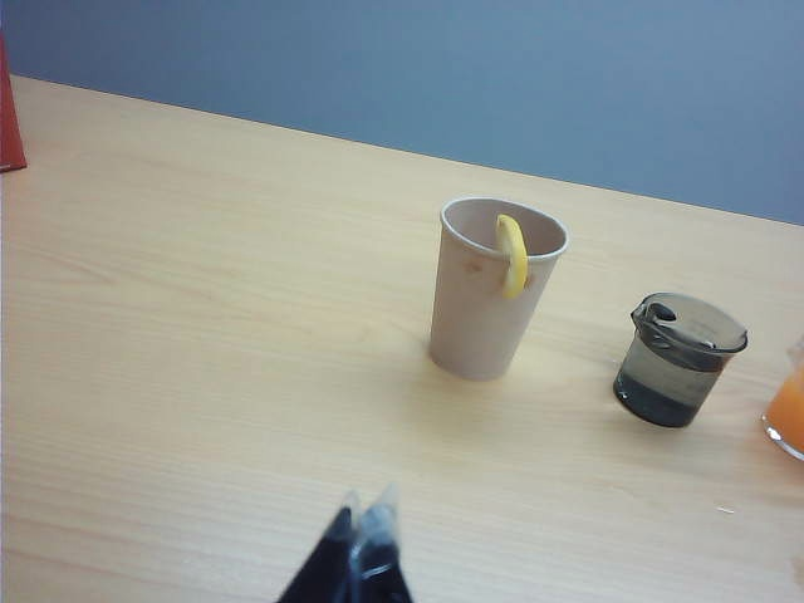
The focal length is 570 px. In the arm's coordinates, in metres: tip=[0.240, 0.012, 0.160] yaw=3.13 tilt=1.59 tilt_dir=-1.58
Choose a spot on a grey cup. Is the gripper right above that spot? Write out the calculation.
Grey cup: pixel (680, 359)
Spot straight below the gripper: below the image
Gap right in the image ≈ 0.168 m
Gap up in the image ≈ 0.201 m
Image right, in the arm's axes = (cos(yaw), sin(yaw)) = (cos(3.13), sin(3.13)) = (-1.000, 0.012)
Image up, in the arm's axes = (-sin(yaw), cos(yaw)) = (-0.012, -1.000)
Move = gap right × image right + gap up × image up = 0.168 × (-1.000, 0.012) + 0.201 × (-0.012, -1.000) = (-0.170, -0.199) m
Target = tip + move = (0.240, 0.012) + (-0.170, -0.199) = (0.070, -0.187) m
Length of the move = √((-0.170)² + (-0.199)²) = 0.262 m
Lined up (within 0.02 m)? 0.262 ≥ 0.02, so no
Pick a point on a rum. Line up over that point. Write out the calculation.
Rum: pixel (663, 383)
Spot straight below the gripper: below the image
Gap right in the image ≈ 0.166 m
Gap up in the image ≈ 0.204 m
Image right, in the arm's axes = (cos(yaw), sin(yaw)) = (cos(3.13), sin(3.13)) = (-1.000, 0.012)
Image up, in the arm's axes = (-sin(yaw), cos(yaw)) = (-0.012, -1.000)
Move = gap right × image right + gap up × image up = 0.166 × (-1.000, 0.012) + 0.204 × (-0.012, -1.000) = (-0.168, -0.202) m
Target = tip + move = (0.240, 0.012) + (-0.168, -0.202) = (0.072, -0.190) m
Length of the move = √((-0.168)² + (-0.202)²) = 0.263 m
Already lined up (within 0.02 m)? 0.263 ≥ 0.02, so no
